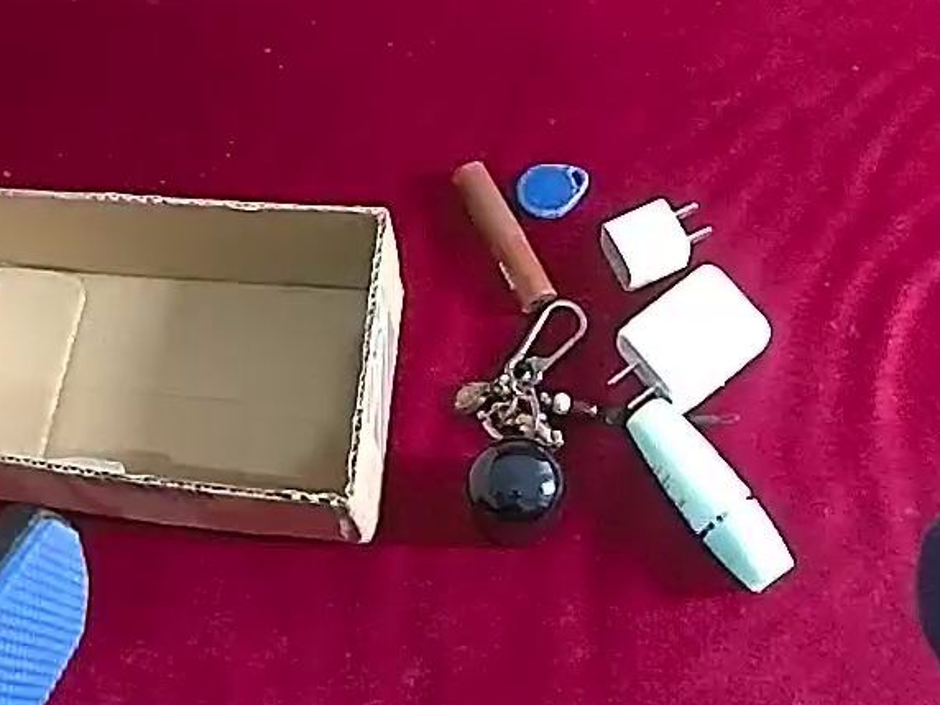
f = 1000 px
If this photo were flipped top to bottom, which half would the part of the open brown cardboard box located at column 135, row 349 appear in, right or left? Left.
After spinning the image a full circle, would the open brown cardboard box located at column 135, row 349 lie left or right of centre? Left.
